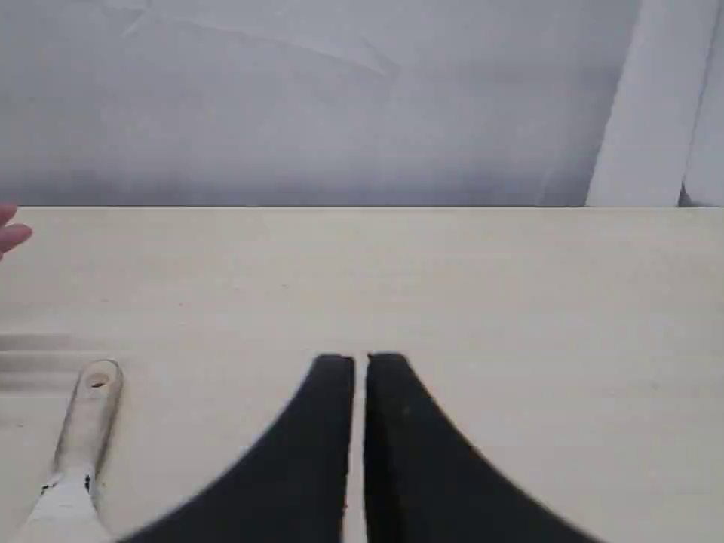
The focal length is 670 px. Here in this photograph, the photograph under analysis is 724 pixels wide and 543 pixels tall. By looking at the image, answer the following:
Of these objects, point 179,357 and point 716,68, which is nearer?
point 179,357

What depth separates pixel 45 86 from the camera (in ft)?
2.156

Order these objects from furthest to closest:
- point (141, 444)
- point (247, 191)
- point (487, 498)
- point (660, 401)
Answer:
point (247, 191), point (660, 401), point (141, 444), point (487, 498)

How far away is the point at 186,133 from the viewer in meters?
0.690

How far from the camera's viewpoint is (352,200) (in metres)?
0.738

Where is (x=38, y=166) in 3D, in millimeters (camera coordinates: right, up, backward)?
(-335, 109, -695)

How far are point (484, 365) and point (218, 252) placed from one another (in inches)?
10.53

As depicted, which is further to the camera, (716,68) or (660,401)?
(716,68)

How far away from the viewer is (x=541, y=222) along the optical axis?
68.7 centimetres

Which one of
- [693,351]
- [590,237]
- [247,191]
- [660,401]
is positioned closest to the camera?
[660,401]

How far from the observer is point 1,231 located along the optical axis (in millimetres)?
434

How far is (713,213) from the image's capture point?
0.719 meters

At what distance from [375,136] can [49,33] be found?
13.00 inches

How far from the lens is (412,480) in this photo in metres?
0.076

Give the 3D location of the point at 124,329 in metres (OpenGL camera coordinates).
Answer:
(-0.173, -0.042, -0.491)

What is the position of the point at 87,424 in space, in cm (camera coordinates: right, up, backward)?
(-15.8, -8.8, -38.9)

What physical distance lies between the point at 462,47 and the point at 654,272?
0.920 feet

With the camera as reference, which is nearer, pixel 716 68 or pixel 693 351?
pixel 693 351

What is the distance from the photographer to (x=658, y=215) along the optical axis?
707mm

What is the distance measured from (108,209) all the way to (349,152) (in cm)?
25.4

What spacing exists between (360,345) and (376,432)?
38.9cm

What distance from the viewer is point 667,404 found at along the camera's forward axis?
43.6 centimetres

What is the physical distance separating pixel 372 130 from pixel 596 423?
1.295ft
